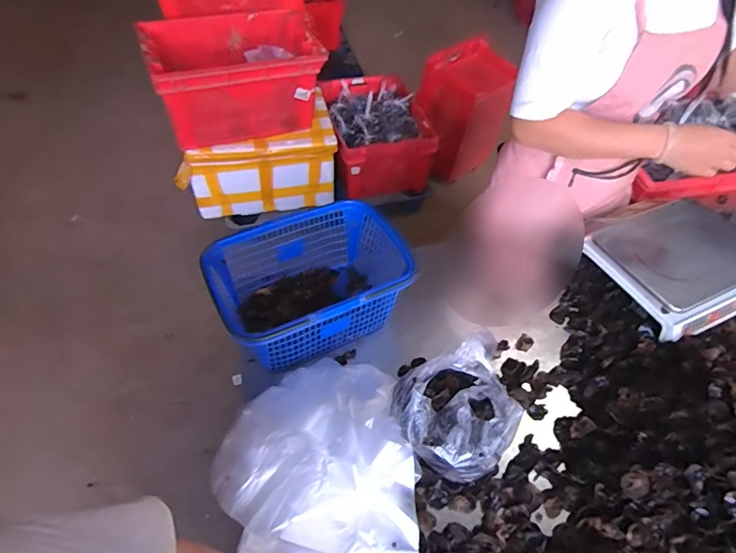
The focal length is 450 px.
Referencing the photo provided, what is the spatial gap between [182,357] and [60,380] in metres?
0.42

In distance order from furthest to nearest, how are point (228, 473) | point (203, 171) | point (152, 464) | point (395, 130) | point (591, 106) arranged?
1. point (395, 130)
2. point (203, 171)
3. point (152, 464)
4. point (591, 106)
5. point (228, 473)

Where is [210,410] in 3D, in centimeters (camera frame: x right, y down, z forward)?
(-54.6, 46.5, 157.7)

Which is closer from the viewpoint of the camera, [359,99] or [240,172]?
[240,172]

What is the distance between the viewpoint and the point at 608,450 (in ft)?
2.35

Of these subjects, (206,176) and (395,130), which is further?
(395,130)

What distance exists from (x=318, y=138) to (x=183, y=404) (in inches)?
46.14

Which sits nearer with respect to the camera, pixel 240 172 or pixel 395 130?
pixel 240 172

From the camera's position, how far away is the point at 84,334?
5.663 feet

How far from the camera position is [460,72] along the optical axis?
7.362ft

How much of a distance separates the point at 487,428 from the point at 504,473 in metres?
0.09

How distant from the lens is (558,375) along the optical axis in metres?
0.84

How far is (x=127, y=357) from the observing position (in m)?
1.71

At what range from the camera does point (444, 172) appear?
8.045 ft

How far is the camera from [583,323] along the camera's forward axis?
909 mm

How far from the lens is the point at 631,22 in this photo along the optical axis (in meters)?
0.75

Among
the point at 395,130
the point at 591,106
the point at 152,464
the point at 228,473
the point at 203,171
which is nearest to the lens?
the point at 228,473

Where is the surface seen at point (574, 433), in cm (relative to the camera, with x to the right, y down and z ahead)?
(34.1, 25.9, 74.7)

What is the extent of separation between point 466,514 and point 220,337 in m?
1.28

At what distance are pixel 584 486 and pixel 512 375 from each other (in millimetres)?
206

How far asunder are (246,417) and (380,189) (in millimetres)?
1585

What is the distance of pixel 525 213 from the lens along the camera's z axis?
3.422 ft

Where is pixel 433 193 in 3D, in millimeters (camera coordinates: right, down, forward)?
(363, -458, 2510)
